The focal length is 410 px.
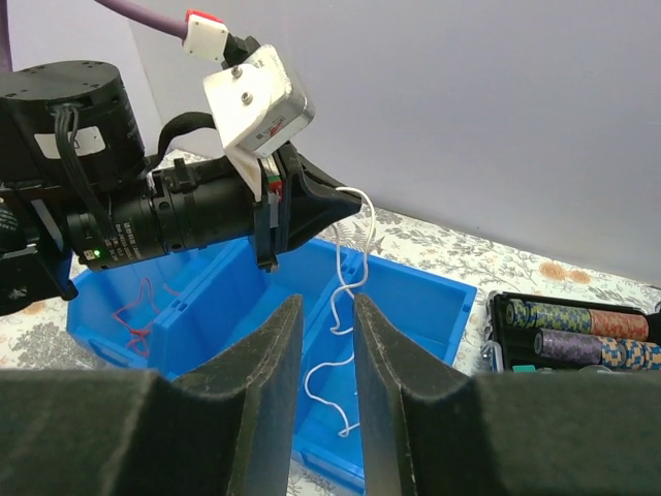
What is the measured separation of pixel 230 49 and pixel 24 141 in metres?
0.11

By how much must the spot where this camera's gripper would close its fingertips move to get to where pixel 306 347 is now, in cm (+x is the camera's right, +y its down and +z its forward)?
(-2.4, 7.9, 27.2)

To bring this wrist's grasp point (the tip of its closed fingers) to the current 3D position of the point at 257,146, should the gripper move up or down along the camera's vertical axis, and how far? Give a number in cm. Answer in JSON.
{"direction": "up", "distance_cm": 7.4}

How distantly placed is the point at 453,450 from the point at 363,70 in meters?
0.66

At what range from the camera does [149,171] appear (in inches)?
9.59

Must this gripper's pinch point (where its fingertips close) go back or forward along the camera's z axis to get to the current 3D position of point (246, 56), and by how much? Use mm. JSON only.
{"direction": "forward", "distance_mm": 56}

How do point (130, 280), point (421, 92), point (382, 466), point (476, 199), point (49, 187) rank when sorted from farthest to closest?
point (476, 199) → point (421, 92) → point (130, 280) → point (49, 187) → point (382, 466)

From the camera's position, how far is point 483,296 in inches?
24.13

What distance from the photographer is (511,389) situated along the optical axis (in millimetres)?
33

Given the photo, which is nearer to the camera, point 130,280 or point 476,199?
point 130,280

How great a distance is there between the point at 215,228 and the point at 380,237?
1.582ft

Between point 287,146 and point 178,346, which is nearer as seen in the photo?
point 287,146

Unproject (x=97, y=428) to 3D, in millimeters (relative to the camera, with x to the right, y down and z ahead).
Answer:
(-18, 14, 31)

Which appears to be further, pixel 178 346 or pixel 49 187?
pixel 178 346

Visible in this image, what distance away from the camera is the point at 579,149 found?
21.88 inches

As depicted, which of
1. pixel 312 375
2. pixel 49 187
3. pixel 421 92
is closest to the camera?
pixel 49 187

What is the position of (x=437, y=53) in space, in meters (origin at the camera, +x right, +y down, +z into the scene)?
(0.149, -0.279, 0.564)

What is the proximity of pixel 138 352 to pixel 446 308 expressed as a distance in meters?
0.41

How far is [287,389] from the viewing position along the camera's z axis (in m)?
0.10

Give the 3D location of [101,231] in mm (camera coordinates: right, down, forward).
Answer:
(-134, -12, 235)

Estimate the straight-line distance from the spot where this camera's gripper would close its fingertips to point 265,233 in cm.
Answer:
13.1

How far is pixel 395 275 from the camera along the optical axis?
20.09 inches

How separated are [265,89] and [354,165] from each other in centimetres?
57.1

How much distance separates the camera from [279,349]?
0.09m

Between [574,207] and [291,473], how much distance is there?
0.54 m

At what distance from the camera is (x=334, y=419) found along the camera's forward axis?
1.565 ft

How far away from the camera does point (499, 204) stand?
2.178 feet
